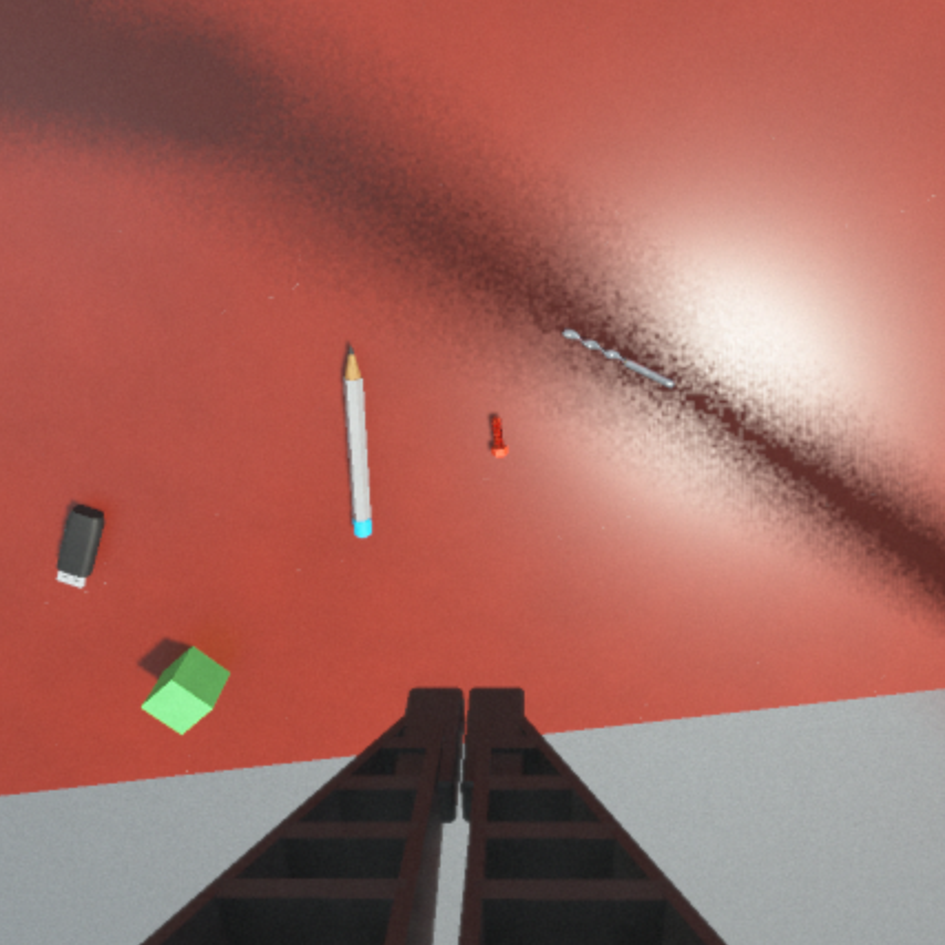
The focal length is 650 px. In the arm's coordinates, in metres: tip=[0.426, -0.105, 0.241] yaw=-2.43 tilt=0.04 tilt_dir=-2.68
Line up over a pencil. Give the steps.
Pencil: pixel (357, 448)
Where the gripper would land: (480, 347)
Error right in the image: about -0.066 m
Error up in the image: about -0.049 m
Image right, in the arm's axes = (cos(yaw), sin(yaw)) = (cos(-2.43), sin(-2.43)) = (-0.757, -0.653)
Image up, in the arm's axes = (-sin(yaw), cos(yaw)) = (0.653, -0.757)
Move = error right * image right + error up * image up = -0.066 * (-0.757, -0.653) + (-0.049) * (0.653, -0.757) = (0.018, 0.080) m
Goal = tip + move = (0.426, -0.105) + (0.018, 0.080) = (0.444, -0.025) m
Length of the move = sqrt(0.018^2 + 0.080^2) = 0.082 m
Lined up already (within 0.02 m)? 0.082 >= 0.02, so no
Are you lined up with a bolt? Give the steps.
Bolt: pixel (499, 439)
Where the gripper would land: (480, 347)
Error right in the image: about 0.009 m
Error up in the image: about -0.048 m
Image right, in the arm's axes = (cos(yaw), sin(yaw)) = (cos(-2.43), sin(-2.43)) = (-0.757, -0.653)
Image up, in the arm's axes = (-sin(yaw), cos(yaw)) = (0.653, -0.757)
Move = error right * image right + error up * image up = 0.009 * (-0.757, -0.653) + (-0.048) * (0.653, -0.757) = (-0.038, 0.030) m
Goal = tip + move = (0.426, -0.105) + (-0.038, 0.030) = (0.388, -0.075) m
Length of the move = sqrt((-0.038)^2 + 0.030^2) = 0.048 m
Lined up (within 0.02 m)? 0.048 >= 0.02, so no
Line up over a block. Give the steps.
Block: pixel (187, 691)
Where the gripper would land: (480, 347)
Error right in the image: about -0.175 m
Error up in the image: about -0.190 m
Image right, in the arm's axes = (cos(yaw), sin(yaw)) = (cos(-2.43), sin(-2.43)) = (-0.757, -0.653)
Image up, in the arm's axes = (-sin(yaw), cos(yaw)) = (0.653, -0.757)
Move = error right * image right + error up * image up = -0.175 * (-0.757, -0.653) + (-0.190) * (0.653, -0.757) = (0.008, 0.258) m
Goal = tip + move = (0.426, -0.105) + (0.008, 0.258) = (0.434, 0.153) m
Length of the move = sqrt(0.008^2 + 0.258^2) = 0.258 m
Lined up already (within 0.02 m)? 0.258 >= 0.02, so no
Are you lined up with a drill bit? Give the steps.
Drill bit: pixel (625, 361)
Where the gripper would land: (480, 347)
Error right in the image: about 0.074 m
Error up in the image: about -0.008 m
Image right, in the arm's axes = (cos(yaw), sin(yaw)) = (cos(-2.43), sin(-2.43)) = (-0.757, -0.653)
Image up, in the arm's axes = (-sin(yaw), cos(yaw)) = (0.653, -0.757)
Move = error right * image right + error up * image up = 0.074 * (-0.757, -0.653) + (-0.008) * (0.653, -0.757) = (-0.061, -0.042) m
Goal = tip + move = (0.426, -0.105) + (-0.061, -0.042) = (0.365, -0.147) m
Length of the move = sqrt((-0.061)^2 + (-0.042)^2) = 0.074 m
Lined up (within 0.02 m)? 0.074 >= 0.02, so no
